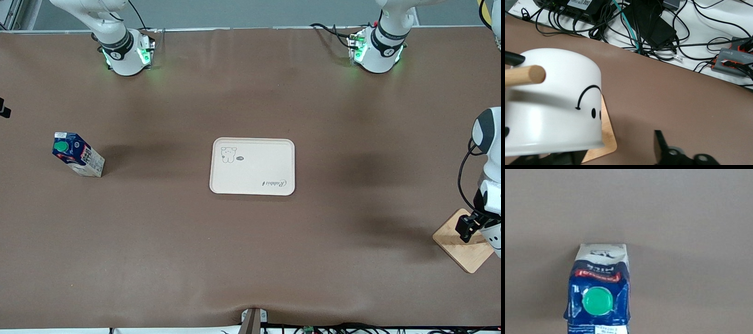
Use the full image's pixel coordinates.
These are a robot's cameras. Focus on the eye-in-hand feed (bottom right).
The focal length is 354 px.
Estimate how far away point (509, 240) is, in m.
0.59
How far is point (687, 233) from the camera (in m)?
0.58
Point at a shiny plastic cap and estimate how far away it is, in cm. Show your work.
Pixel: (598, 300)
Opposite edges: (582, 301), (613, 301)
Span in the image = 613 - 582 = 31 px
Real span: about 3.5 cm
Distance = focal length * real span / span in the image = 354 * 3.5 / 31 = 40.0 cm
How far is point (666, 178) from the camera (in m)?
0.56
